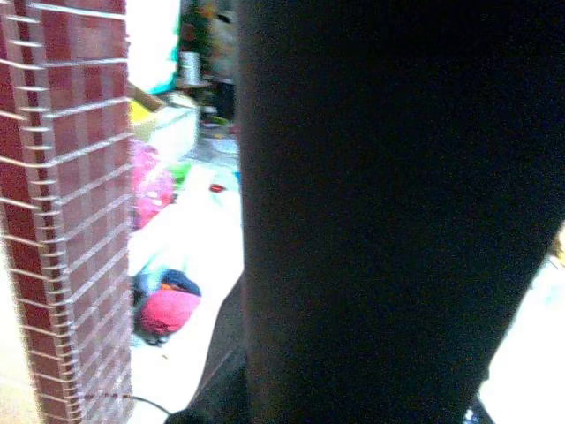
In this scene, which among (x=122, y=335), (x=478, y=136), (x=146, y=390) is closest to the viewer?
(x=478, y=136)

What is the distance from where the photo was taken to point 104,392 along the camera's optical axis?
2.168ft

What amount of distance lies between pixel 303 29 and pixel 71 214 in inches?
17.50

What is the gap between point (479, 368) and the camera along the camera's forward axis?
0.081 metres

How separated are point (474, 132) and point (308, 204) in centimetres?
3.5

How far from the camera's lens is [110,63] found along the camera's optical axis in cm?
43.0

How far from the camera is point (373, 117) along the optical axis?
0.071 meters

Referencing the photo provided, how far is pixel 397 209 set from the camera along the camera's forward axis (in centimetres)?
7.2

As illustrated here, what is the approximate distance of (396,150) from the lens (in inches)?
2.79

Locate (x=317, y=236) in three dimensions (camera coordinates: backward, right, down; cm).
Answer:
(-7.5, 0.7, 0.6)

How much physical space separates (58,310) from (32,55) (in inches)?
12.33

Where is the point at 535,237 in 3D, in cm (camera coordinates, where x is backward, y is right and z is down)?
(-6.7, 4.8, 0.6)

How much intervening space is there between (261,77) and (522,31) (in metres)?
0.049

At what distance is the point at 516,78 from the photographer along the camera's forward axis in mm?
67

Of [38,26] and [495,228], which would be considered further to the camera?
[38,26]

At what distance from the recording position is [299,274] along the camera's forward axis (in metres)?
0.076

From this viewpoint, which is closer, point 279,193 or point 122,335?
point 279,193

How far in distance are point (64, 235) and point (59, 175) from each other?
0.078 meters

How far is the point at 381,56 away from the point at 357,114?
1.2 centimetres

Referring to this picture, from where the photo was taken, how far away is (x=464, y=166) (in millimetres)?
69

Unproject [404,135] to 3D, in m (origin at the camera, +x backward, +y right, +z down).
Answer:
(-0.070, 0.024, -0.014)

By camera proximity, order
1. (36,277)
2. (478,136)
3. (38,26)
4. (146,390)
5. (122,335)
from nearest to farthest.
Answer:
1. (478,136)
2. (38,26)
3. (36,277)
4. (122,335)
5. (146,390)
